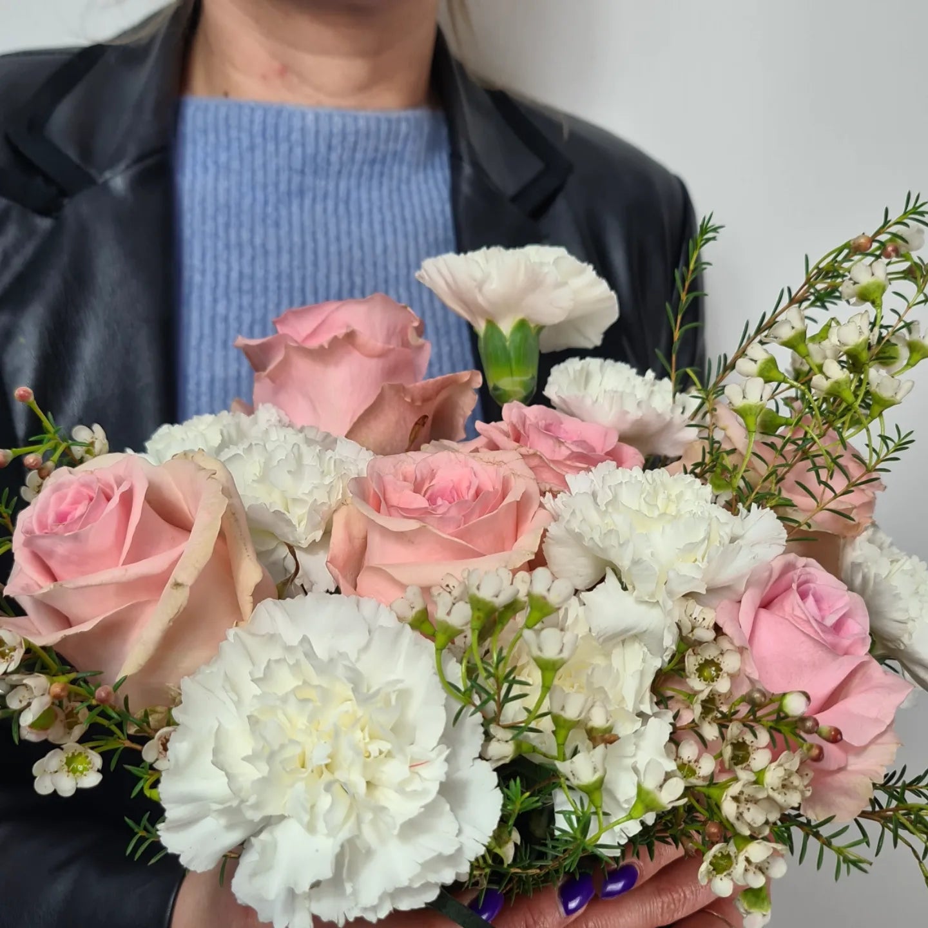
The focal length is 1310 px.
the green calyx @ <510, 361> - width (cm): 1.8
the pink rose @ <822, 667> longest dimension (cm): 6.7
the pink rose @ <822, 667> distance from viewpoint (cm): 34.5
